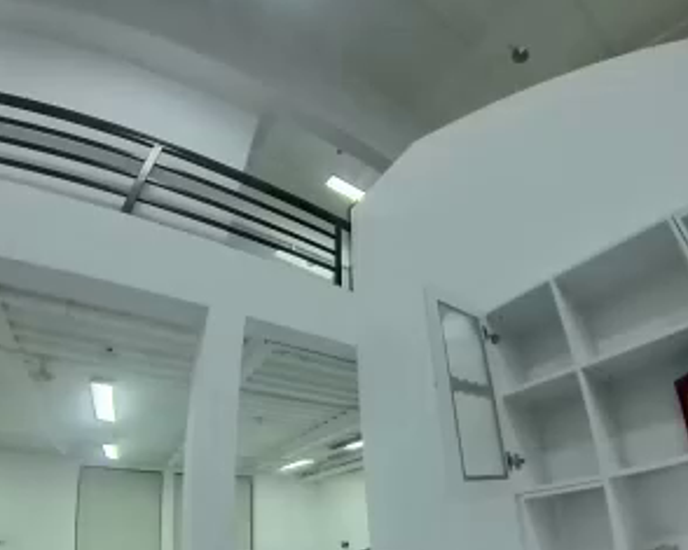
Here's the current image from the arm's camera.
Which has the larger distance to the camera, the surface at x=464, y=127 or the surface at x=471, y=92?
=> the surface at x=471, y=92
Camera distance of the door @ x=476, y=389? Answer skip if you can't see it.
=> approx. 0.97 m
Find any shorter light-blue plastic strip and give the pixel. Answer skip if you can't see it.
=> skip
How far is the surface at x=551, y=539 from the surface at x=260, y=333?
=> approx. 1.88 m
